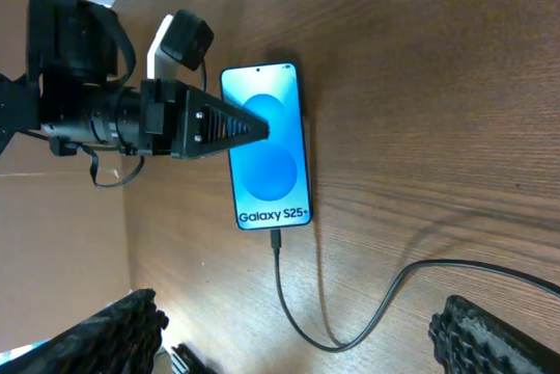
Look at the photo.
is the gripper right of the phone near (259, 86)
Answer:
Yes.
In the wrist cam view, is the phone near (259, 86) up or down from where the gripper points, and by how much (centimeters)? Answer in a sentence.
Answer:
According to the wrist camera, the phone near (259, 86) sits relative to the claw's center line at 2.3 cm up.
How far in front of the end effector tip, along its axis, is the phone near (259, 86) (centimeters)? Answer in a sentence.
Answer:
The fingertips would come level with the phone near (259, 86) after a forward move of 26.3 cm.
